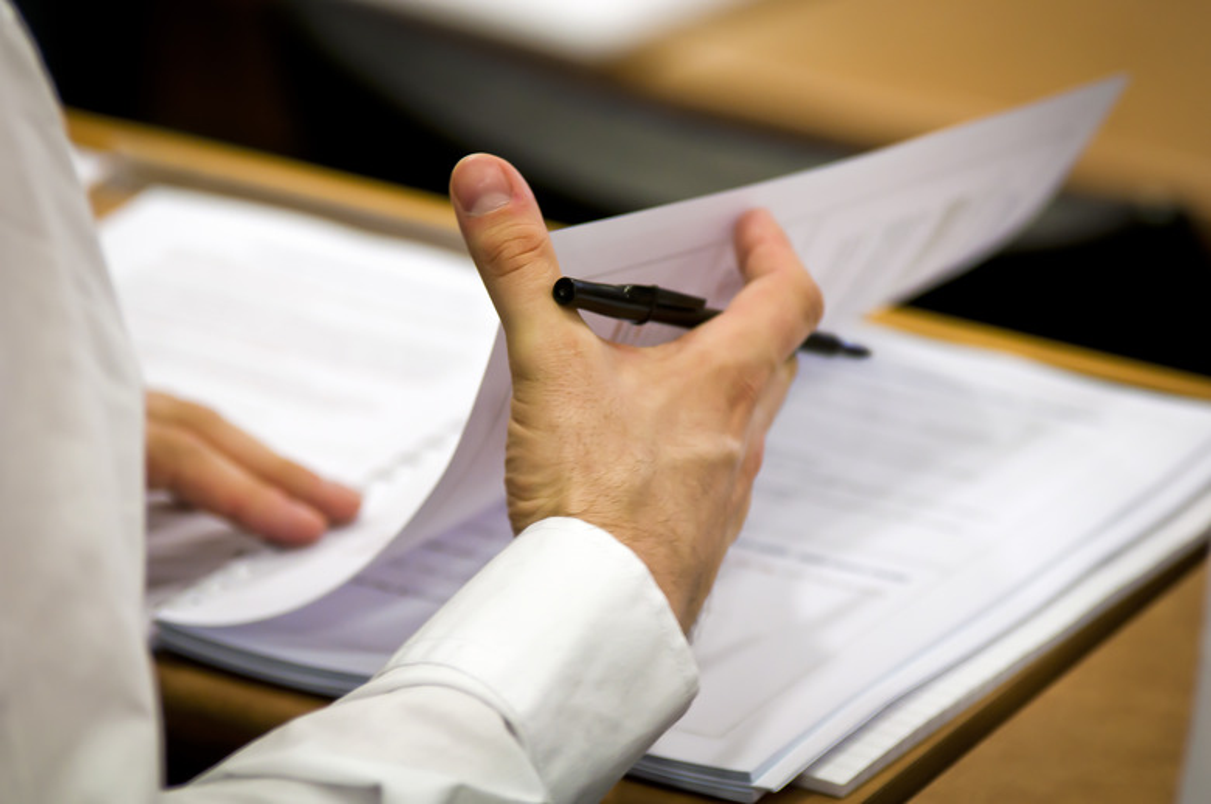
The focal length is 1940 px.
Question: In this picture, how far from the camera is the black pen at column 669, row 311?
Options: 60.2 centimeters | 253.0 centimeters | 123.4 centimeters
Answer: 60.2 centimeters

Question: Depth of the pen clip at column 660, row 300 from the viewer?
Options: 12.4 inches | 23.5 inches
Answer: 23.5 inches

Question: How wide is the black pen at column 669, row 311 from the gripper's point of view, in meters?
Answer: 0.010 meters

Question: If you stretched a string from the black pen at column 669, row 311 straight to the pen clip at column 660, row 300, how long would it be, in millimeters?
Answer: 7 millimeters

